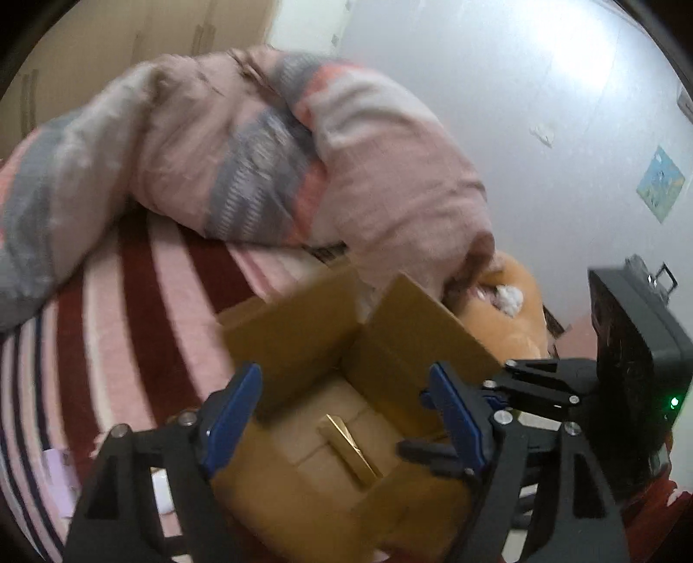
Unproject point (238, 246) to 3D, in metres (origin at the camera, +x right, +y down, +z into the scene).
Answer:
(-0.189, -0.084, 0.445)

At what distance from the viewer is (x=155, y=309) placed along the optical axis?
31.8cm

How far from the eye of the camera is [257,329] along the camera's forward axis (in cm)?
16.6

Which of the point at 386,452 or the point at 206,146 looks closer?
the point at 386,452

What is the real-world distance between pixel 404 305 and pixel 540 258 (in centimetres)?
176.9

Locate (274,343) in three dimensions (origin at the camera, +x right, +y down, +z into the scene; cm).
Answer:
(-5.0, 3.5, 18.3)

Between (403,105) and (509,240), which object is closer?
(403,105)

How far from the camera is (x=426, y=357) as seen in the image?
221 millimetres

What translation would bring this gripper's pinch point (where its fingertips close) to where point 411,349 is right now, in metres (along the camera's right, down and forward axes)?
(0.060, 0.015, 0.099)

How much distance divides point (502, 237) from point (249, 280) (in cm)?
178.6

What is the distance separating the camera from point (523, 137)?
3.941 feet

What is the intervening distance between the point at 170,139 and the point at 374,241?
36.0cm

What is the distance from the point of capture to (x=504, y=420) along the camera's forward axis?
0.07 meters

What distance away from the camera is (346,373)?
1.035 ft

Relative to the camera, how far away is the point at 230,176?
0.37 metres

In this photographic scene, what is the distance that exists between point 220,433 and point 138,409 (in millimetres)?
266

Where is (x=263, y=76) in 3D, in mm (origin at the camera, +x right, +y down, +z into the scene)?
(-167, -454, 398)

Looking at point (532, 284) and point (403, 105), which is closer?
point (403, 105)

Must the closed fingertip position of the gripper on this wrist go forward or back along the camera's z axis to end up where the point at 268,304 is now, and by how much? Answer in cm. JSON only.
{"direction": "forward", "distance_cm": 3.5}

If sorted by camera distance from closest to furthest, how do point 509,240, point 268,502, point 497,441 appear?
point 497,441 → point 268,502 → point 509,240

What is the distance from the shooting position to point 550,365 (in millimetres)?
147

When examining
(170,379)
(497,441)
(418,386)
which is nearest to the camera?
(497,441)

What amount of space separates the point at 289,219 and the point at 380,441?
1.145 feet

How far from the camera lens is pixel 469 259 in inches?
15.21

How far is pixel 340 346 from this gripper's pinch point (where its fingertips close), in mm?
132

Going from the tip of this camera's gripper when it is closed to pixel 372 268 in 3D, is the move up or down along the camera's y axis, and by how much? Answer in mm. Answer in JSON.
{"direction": "up", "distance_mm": 65}

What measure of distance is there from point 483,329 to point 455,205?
8.83 inches
